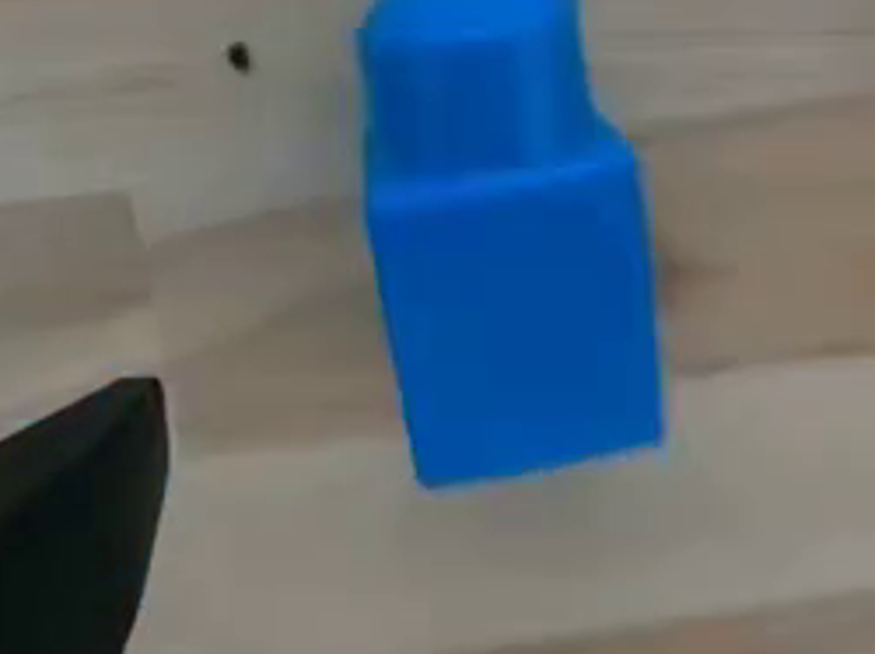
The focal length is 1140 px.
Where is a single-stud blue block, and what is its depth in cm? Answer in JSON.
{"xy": [505, 173], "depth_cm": 12.1}
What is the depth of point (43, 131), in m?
0.149
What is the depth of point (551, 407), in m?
0.132
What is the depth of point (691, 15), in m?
0.150
